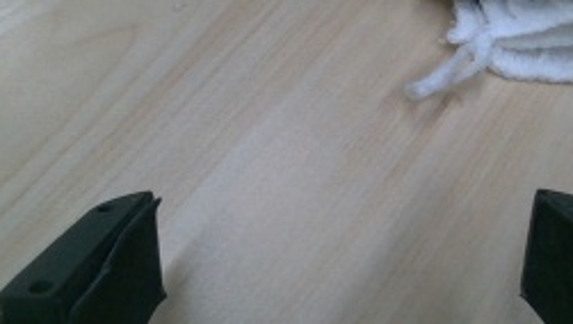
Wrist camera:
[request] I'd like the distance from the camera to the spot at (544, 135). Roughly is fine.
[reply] 14 cm
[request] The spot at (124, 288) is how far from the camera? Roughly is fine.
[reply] 8 cm
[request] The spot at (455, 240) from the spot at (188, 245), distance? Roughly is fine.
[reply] 7 cm
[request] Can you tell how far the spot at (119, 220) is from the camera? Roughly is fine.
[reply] 8 cm
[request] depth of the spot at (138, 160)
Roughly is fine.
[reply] 13 cm
